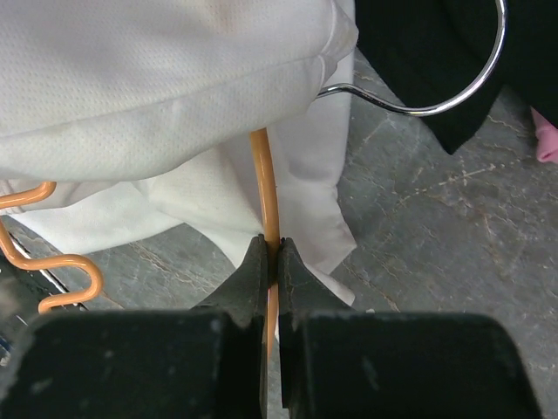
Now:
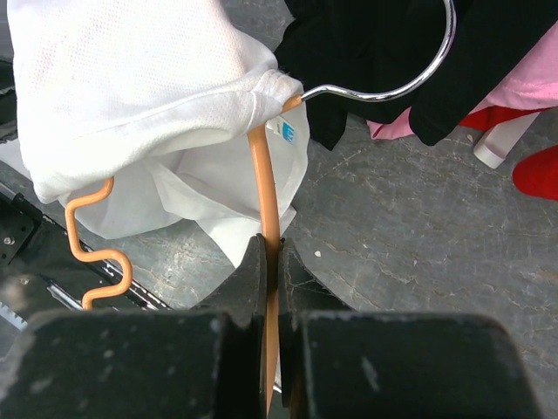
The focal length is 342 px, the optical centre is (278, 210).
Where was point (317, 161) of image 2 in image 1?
[418, 165]
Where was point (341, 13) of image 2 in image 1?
out of view
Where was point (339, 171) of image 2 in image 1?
[448, 191]
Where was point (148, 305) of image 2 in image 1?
hidden
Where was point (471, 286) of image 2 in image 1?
out of view
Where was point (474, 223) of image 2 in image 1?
out of view
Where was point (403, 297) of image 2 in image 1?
hidden
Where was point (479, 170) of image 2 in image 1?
out of view
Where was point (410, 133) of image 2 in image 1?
out of view
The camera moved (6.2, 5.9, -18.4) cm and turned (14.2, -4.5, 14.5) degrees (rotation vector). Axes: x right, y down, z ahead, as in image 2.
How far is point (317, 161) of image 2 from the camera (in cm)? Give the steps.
Match in image 1: (418, 165)
Lens distortion: small
With the camera's turn undone = (418, 165) rotated by (-14.2, 4.5, -14.5) degrees = (442, 211)
Parallax in x = 442 - 317 = 125 px
Pixels from centre = 442 - 278 = 164 px
Depth = (focal length * move right - pixels from centre * move ahead) / parallax = (342 * 6.2 - 164 * (-18.4)) / 125 = (2120.4 - (-3017.6)) / 125 = 5138 / 125 = 41.1 cm
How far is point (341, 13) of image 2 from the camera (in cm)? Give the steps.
Match in image 1: out of view, so can't triangulate
Estimated depth ~ 37.4 cm
